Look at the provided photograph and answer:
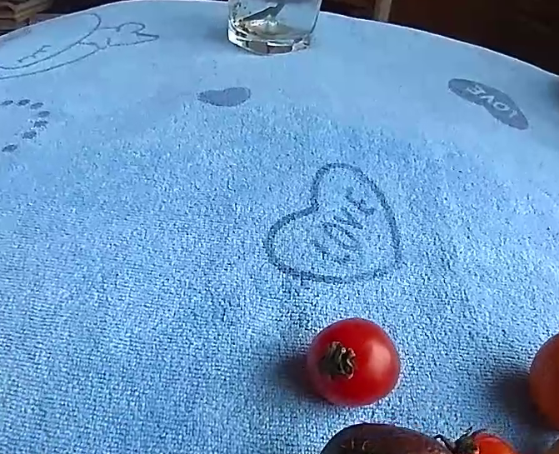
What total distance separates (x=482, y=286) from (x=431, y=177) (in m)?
0.076

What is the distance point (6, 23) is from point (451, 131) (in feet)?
7.011

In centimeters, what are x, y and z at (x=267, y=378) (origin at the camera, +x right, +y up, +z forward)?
(-0.4, -4.8, 15.7)

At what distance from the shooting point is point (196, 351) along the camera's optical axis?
0.162 m

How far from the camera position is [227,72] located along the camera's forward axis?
13.21 inches

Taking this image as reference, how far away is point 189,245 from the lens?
0.200m

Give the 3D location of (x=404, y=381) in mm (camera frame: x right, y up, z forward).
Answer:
(43, -51, 164)

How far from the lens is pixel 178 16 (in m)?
0.434

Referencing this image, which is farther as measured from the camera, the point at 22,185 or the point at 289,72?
the point at 289,72

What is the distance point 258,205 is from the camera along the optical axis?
22.5 cm

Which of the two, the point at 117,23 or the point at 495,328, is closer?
the point at 495,328

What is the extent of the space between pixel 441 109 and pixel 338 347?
9.77 inches

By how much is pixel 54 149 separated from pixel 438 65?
324mm

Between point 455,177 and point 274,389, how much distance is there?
0.170m

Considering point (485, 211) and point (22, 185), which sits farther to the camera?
point (485, 211)

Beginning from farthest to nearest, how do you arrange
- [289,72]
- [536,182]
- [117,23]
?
[117,23] → [289,72] → [536,182]

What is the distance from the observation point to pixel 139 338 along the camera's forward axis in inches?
6.38

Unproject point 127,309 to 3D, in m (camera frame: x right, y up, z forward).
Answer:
(-0.053, -0.027, 0.171)

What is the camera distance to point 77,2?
73.79 inches

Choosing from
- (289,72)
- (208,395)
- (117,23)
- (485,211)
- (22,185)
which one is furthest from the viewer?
(117,23)

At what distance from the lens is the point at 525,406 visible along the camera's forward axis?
161 mm

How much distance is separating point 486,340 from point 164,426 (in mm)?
124

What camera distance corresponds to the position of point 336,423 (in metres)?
0.148
